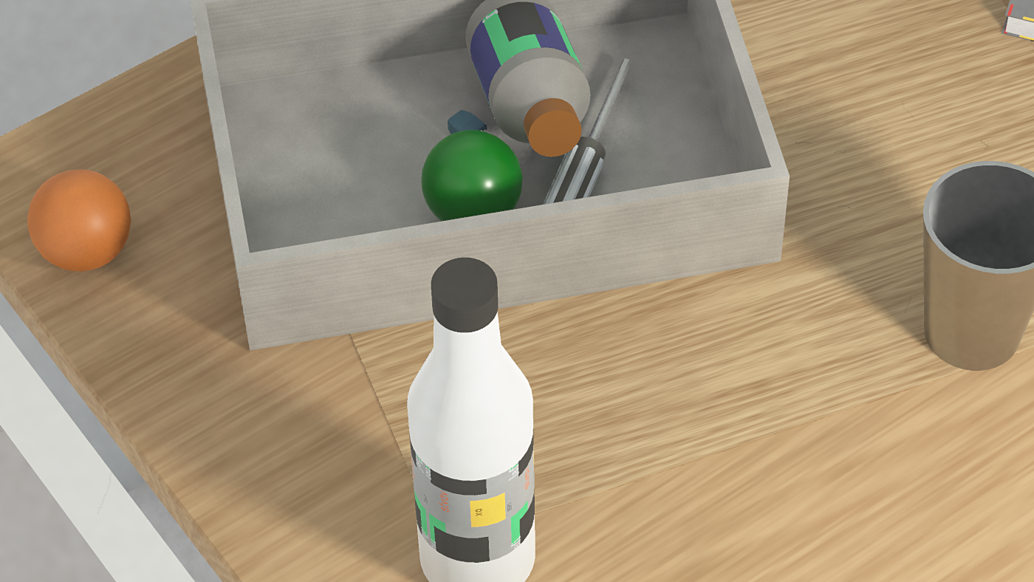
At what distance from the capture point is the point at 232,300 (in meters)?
1.495

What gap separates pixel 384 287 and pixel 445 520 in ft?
0.593

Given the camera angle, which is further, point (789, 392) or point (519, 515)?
point (789, 392)

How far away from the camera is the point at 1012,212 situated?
1432 millimetres

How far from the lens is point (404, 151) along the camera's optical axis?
1553 mm

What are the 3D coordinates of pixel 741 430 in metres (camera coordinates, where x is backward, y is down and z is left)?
(-1.436, 0.075, -0.120)

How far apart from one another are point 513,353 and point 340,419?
0.102m

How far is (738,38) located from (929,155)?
0.452 feet

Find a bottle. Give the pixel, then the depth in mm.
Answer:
[529, 73], 1489 mm

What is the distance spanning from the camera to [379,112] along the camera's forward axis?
157.1 centimetres

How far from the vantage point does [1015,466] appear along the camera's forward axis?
1.421m

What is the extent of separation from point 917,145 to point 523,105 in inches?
9.40

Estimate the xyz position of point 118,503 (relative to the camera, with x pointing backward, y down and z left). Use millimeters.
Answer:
(-860, 68, 128)

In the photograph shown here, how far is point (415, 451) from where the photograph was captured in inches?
50.89

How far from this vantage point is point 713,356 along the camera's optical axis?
4.809 ft

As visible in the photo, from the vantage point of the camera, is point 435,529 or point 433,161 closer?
point 435,529

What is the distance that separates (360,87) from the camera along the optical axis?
1.583m

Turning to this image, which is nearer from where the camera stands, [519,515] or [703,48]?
[519,515]
